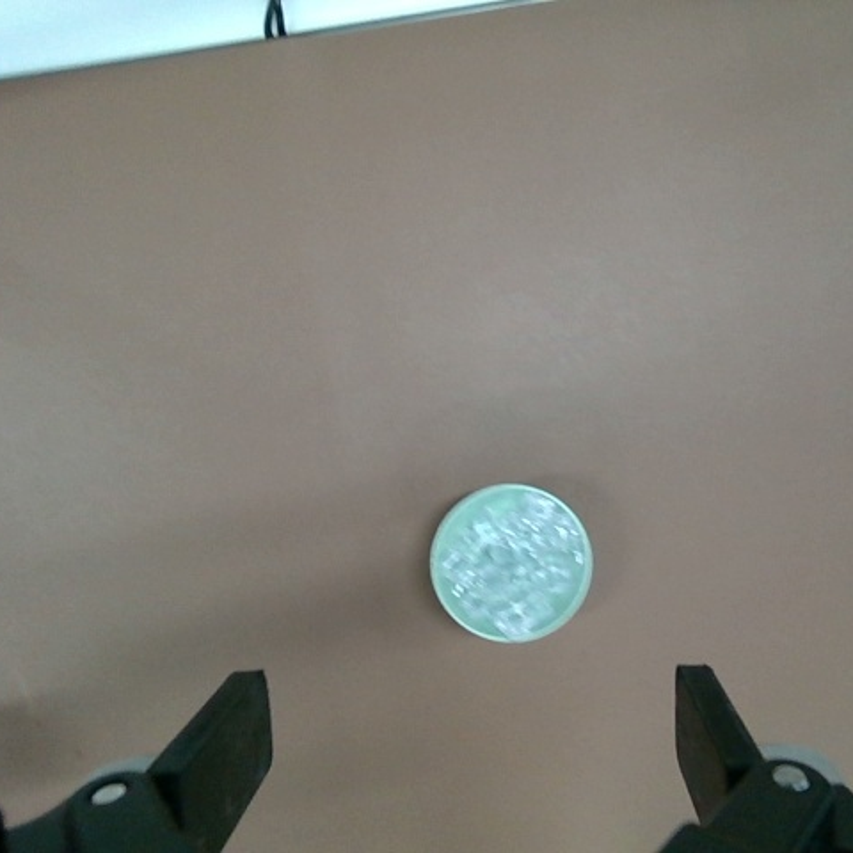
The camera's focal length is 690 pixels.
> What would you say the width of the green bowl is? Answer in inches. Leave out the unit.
5.3
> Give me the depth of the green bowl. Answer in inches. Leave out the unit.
23.1
